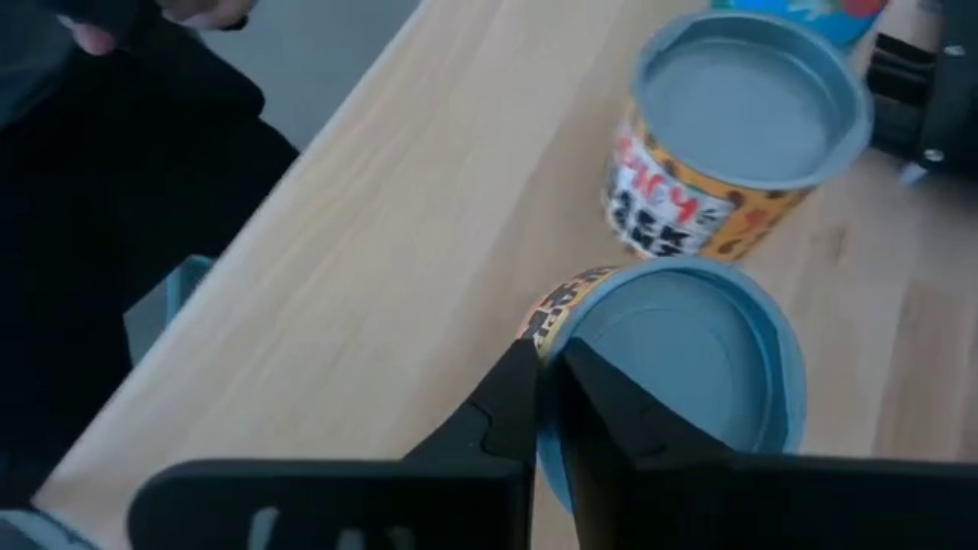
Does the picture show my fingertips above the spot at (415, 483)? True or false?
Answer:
True.
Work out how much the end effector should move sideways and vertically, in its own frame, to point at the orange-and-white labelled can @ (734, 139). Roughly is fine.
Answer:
Right by 5 centimetres; up by 4 centimetres.
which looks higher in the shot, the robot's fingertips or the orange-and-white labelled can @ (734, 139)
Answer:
The orange-and-white labelled can @ (734, 139).
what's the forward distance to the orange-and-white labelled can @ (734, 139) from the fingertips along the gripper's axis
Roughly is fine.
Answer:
Roughly 4 centimetres.
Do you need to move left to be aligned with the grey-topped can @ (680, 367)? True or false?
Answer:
False.
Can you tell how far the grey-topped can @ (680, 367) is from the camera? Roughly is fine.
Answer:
Roughly 11 centimetres.
